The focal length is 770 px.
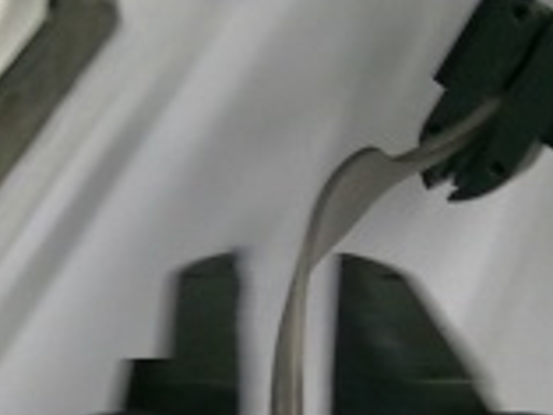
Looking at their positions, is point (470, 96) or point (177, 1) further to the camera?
point (177, 1)

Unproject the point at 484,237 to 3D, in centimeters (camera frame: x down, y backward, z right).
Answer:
(0.9, -22.0, 5.8)

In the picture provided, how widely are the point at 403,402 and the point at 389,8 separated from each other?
0.689 feet

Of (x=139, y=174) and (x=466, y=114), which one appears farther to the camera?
(x=139, y=174)

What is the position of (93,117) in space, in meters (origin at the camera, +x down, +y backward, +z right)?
(-0.028, -0.240, -0.058)

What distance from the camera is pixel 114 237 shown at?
21.7 cm

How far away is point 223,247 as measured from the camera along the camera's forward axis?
21.6cm

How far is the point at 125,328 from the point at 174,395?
13.0cm

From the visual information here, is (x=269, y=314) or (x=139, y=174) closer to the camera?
(x=269, y=314)

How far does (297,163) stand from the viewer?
23.3 cm

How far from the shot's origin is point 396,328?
3.47 inches

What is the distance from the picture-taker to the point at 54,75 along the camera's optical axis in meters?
0.233

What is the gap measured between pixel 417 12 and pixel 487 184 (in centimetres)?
12.0

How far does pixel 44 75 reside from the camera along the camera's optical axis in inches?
8.94

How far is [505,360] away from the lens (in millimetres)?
200

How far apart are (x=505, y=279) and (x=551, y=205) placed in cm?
2.9

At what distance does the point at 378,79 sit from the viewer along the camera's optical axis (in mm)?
251
